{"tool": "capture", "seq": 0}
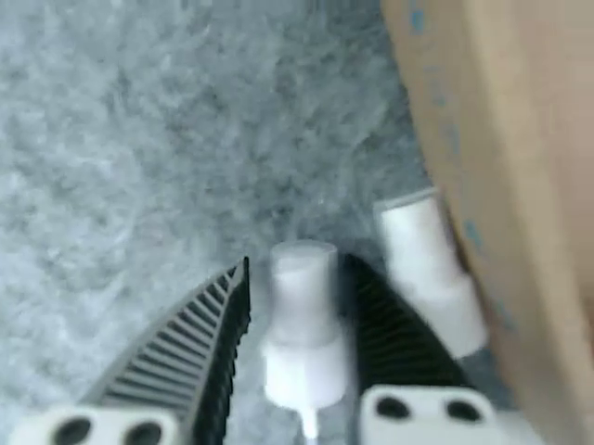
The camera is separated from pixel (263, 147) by 11.8 cm.
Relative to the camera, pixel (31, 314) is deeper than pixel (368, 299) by 2.6 cm.
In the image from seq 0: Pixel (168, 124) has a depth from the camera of 11.7 cm.
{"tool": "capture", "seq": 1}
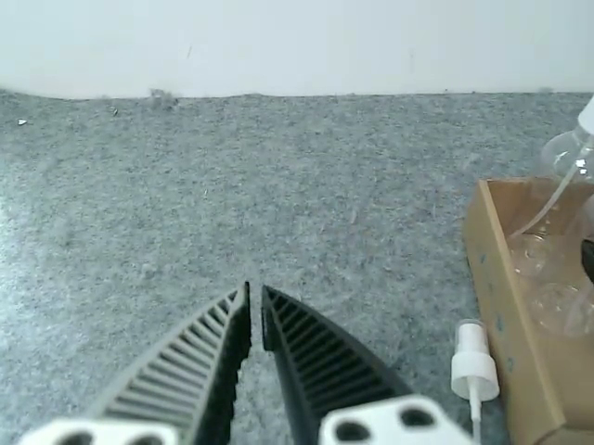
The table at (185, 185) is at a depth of 39.3 cm.
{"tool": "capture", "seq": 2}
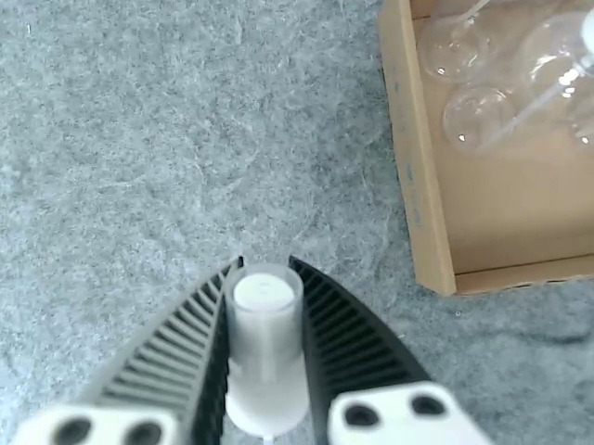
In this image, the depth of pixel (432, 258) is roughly 21.4 cm.
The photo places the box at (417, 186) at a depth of 22.9 cm.
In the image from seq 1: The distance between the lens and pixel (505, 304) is 24.0 cm.
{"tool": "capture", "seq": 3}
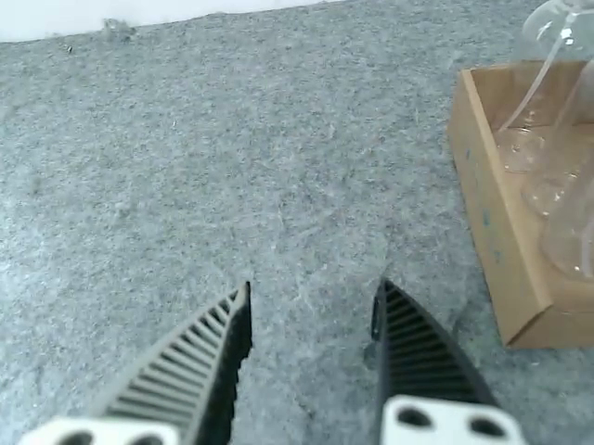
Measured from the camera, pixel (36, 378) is 23.9 cm away.
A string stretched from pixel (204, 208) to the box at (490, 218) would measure 18.6 cm.
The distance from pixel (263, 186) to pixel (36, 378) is 18.3 cm.
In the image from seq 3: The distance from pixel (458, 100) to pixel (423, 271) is 12.2 cm.
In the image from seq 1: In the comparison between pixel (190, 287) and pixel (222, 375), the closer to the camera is pixel (222, 375).
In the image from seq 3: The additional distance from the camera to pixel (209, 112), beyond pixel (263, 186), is 5.7 cm.
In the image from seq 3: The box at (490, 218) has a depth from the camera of 22.9 cm.
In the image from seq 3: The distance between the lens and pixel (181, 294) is 25.8 cm.
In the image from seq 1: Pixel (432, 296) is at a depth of 29.9 cm.
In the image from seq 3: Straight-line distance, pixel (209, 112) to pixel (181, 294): 17.6 cm.
